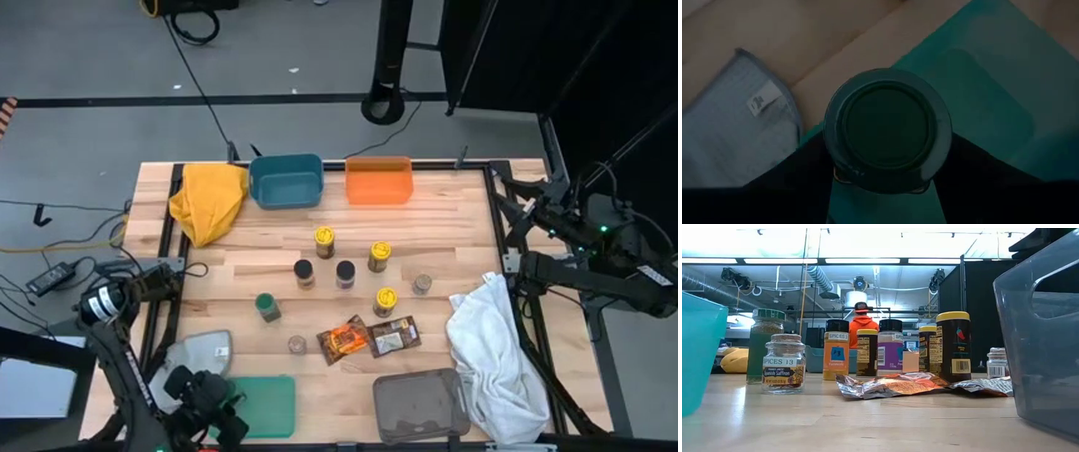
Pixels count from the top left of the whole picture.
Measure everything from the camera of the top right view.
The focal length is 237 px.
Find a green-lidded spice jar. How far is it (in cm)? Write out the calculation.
Position in the image: (887, 130)
Edge pixels: (823, 130), (951, 130)
Apparent span = 951 − 823 = 128 px
Actual span ≈ 4.1 cm
Depth = focal length × actual span / apparent span = 237 × 4.1 / 128 = 7.6 cm
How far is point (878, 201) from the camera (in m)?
0.198
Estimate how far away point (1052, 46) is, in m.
0.227
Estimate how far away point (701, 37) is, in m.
0.246
